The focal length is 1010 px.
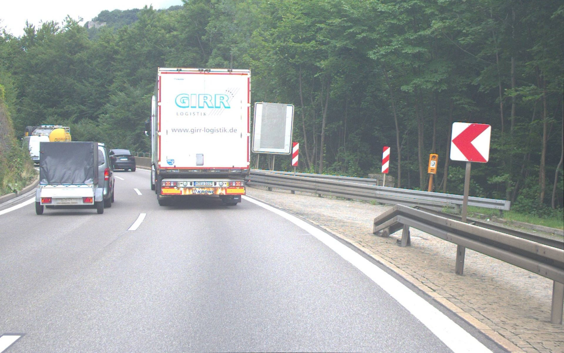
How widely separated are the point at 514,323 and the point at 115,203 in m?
20.2

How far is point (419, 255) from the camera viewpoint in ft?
51.9

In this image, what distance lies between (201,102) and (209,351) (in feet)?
63.5

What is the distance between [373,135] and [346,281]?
54.4m

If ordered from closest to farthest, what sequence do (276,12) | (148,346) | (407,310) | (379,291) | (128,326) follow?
(148,346) → (128,326) → (407,310) → (379,291) → (276,12)

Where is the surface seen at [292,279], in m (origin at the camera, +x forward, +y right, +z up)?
(12.42, 0.16, -1.31)

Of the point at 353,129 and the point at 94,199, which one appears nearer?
the point at 94,199

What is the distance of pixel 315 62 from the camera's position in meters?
57.5

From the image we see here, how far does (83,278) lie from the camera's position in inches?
491

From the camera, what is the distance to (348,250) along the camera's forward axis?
53.2 feet

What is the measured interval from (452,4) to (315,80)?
15.5 metres

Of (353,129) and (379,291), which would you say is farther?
(353,129)

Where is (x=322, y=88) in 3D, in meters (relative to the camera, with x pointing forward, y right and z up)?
(55.22, 2.30, 4.62)

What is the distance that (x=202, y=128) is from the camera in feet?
88.5

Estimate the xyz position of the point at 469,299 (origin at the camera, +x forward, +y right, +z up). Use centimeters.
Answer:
(1079, 203, -134)

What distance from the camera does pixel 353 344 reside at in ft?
26.7

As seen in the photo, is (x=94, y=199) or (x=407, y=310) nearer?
(x=407, y=310)

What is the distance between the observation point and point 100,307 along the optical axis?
10.2m

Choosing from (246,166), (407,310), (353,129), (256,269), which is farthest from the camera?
(353,129)

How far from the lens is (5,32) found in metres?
64.0

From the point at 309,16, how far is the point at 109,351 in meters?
44.9

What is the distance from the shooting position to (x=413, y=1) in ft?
151

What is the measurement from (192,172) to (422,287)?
16.0 metres
